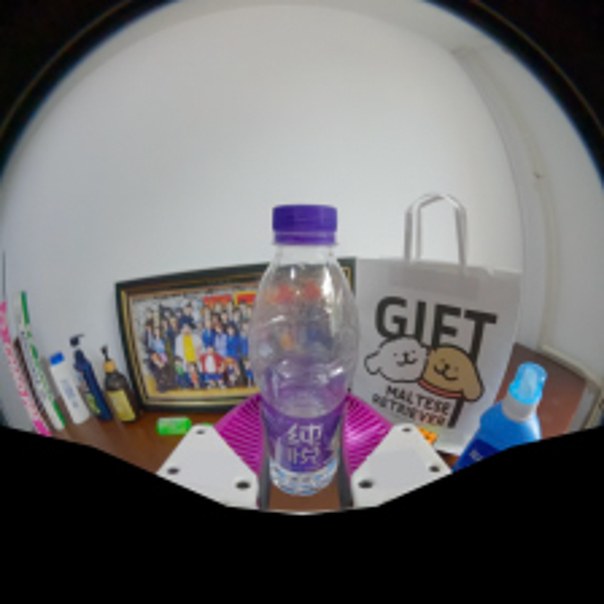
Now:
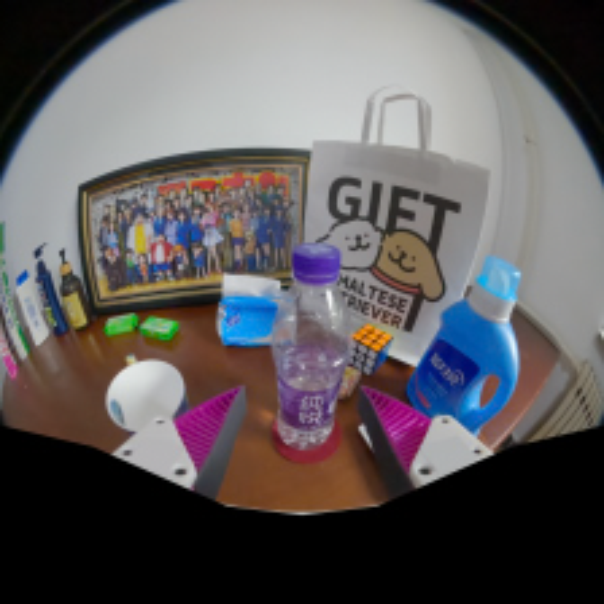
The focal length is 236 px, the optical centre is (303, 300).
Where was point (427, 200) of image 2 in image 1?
[467, 316]
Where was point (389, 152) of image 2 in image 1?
[431, 270]
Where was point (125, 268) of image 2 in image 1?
[174, 373]
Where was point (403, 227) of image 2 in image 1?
[446, 343]
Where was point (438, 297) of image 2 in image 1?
[477, 398]
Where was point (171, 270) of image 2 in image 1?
[222, 380]
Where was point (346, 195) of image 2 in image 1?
[392, 314]
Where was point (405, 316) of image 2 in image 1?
[449, 417]
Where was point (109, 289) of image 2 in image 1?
[157, 390]
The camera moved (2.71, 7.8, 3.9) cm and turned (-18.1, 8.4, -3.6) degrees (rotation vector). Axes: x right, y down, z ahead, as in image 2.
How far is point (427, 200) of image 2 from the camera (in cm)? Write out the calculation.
In image 1: (467, 316)
Lens distortion: too large to triangulate
Estimated depth ≈ 26.3 cm
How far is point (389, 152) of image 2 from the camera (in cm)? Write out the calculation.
In image 1: (431, 270)
Lens distortion: too large to triangulate
Estimated depth ≈ 27.0 cm
